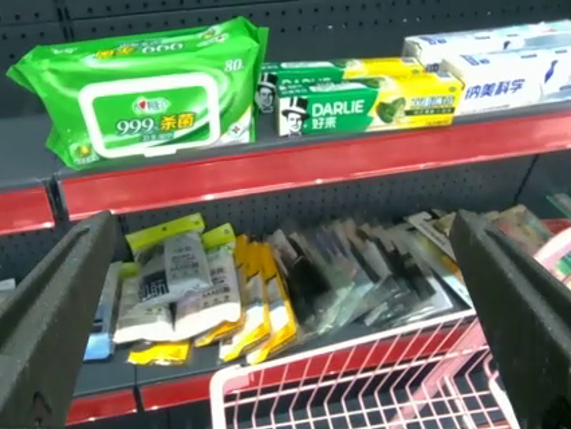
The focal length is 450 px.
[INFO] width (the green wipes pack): 0.106 meters
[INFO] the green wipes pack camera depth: 0.378 meters
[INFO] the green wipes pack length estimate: 0.179 meters
